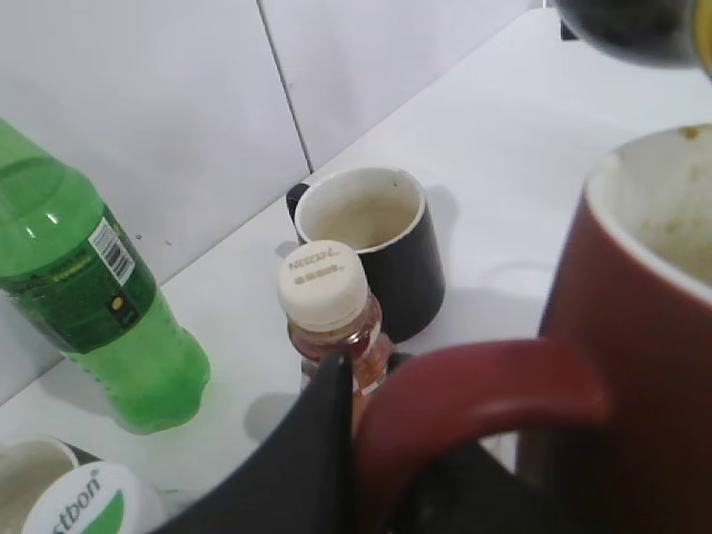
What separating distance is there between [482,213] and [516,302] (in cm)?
9.2

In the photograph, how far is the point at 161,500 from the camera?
146 millimetres

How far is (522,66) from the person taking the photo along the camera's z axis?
0.57 m

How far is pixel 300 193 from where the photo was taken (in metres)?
0.39

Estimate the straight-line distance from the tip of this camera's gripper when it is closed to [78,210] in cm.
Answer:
18.4

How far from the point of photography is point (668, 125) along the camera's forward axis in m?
0.46

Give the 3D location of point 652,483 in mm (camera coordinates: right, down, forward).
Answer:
(38, 30, 71)

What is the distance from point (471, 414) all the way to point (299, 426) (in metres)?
0.03

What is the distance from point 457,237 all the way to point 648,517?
34.7cm

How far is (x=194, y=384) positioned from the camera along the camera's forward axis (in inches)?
13.34

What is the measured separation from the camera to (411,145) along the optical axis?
0.51m

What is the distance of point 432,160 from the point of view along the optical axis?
1.603 feet

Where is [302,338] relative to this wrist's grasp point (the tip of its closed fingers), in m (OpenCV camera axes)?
(-0.023, -0.002, 0.082)

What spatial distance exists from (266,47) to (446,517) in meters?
0.41

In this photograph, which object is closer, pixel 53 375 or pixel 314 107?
pixel 53 375

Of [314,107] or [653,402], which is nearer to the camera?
[653,402]

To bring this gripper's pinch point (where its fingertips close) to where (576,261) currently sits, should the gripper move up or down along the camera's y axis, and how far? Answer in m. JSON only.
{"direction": "up", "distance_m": 0.033}

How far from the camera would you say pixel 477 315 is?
1.191 ft

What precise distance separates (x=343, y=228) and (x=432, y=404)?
300 mm

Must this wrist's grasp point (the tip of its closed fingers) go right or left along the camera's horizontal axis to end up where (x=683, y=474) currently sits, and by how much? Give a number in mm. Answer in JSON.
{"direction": "right", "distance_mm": 37}

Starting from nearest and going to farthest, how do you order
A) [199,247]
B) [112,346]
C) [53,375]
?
[112,346] → [53,375] → [199,247]

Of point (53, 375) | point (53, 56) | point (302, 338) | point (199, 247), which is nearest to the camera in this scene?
point (302, 338)

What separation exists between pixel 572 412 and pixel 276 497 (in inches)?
1.54

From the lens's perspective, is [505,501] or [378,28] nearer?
[505,501]

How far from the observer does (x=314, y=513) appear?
2.51 inches

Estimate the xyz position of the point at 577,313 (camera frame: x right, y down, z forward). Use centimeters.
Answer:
(3.3, 0.9, 8.1)

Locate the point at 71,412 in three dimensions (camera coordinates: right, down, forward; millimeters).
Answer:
(-189, 109, 367)
